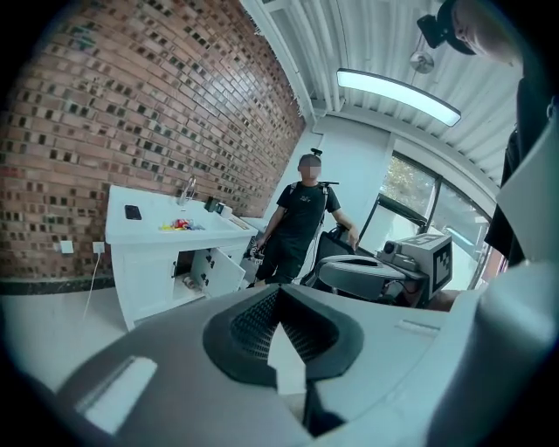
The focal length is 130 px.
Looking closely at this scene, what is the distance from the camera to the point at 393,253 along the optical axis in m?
0.152

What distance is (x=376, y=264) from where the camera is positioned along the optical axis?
0.150 metres

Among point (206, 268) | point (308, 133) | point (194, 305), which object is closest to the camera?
point (194, 305)

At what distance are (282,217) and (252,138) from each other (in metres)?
0.884

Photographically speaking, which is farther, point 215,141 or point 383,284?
point 215,141

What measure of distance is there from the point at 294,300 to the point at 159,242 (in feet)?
2.306

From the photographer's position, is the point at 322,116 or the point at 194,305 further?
the point at 322,116

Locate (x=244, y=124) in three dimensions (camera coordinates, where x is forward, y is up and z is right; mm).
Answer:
(1051, 906, -335)

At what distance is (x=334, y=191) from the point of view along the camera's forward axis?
5.612 feet

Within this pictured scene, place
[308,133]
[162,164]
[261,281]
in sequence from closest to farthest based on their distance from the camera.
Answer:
[162,164], [261,281], [308,133]

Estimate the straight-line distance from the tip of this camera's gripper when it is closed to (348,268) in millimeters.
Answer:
69

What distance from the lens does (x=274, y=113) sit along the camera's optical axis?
1.268 meters

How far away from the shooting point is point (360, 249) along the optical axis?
1764 mm

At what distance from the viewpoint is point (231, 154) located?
43.69 inches

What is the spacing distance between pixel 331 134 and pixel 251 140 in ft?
4.246

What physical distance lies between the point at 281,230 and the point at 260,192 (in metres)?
0.854

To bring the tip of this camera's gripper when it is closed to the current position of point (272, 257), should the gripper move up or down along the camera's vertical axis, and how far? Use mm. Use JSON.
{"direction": "down", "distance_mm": 274}

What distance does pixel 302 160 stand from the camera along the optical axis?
3.541ft

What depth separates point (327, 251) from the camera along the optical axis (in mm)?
1180

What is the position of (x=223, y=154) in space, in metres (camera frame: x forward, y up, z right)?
(1.046, 0.587, -0.503)

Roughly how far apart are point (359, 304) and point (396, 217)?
7.471ft

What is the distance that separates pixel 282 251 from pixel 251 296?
101.9 cm

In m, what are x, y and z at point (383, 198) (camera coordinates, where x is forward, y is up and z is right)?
(1.631, 0.329, 1.502)

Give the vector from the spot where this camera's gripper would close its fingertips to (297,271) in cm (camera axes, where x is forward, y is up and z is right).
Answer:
(93.4, -36.0, 13.5)

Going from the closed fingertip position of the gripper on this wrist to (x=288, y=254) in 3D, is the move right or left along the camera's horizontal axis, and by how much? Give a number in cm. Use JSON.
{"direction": "right", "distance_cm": 6.2}

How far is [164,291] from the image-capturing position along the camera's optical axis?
584mm

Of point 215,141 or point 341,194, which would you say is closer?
point 215,141
